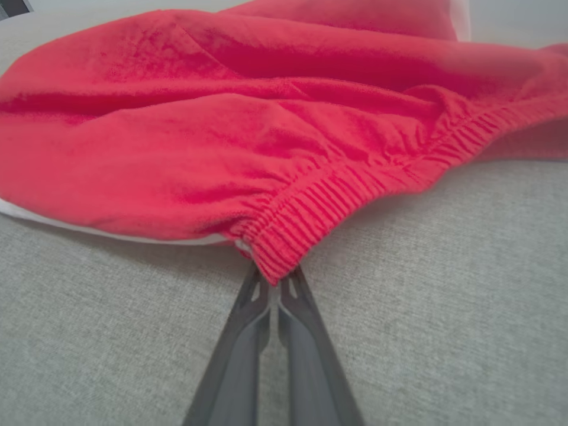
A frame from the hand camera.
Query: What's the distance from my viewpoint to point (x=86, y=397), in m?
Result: 0.092m.
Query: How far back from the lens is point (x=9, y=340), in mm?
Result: 105mm.
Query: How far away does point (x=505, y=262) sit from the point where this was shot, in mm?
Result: 109mm.
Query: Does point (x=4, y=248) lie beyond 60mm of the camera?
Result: Yes.
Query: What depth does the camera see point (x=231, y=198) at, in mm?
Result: 112mm.
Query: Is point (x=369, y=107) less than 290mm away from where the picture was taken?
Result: Yes.
